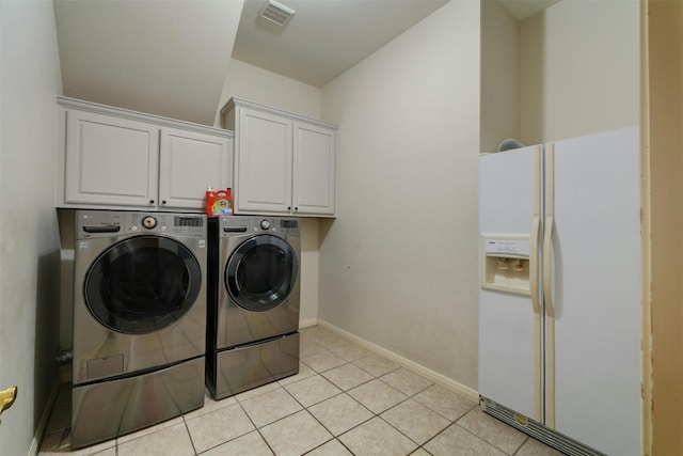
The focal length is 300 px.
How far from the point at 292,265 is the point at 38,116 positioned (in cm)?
160

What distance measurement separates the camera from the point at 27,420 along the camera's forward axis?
1318mm

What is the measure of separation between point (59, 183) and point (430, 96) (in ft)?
8.44

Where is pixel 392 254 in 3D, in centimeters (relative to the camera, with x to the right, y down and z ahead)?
(44, 23, 254)

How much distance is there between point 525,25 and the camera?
2.27 m

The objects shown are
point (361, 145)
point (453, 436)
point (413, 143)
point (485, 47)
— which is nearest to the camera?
point (453, 436)

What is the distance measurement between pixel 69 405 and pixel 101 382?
24.0 inches

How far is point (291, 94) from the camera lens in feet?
10.7

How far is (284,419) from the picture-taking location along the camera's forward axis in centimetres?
176

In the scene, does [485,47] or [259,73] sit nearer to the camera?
[485,47]

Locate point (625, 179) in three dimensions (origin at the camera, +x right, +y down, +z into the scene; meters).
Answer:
(1.24, -0.21, 1.29)

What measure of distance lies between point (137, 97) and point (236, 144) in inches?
30.4

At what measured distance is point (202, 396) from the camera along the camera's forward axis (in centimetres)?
188

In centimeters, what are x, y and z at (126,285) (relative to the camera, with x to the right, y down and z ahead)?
(-121, 33, 167)

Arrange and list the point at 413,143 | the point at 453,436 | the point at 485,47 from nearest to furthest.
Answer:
the point at 453,436
the point at 485,47
the point at 413,143

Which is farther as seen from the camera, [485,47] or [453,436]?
[485,47]

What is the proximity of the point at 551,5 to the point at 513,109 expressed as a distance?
741 millimetres

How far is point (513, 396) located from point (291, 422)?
1.27 meters

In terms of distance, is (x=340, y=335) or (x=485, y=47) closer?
(x=485, y=47)

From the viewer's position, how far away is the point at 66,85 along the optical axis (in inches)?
79.9

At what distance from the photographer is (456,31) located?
2.05 metres

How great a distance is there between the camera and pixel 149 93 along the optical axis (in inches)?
88.6

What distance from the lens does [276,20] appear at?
2.30 metres
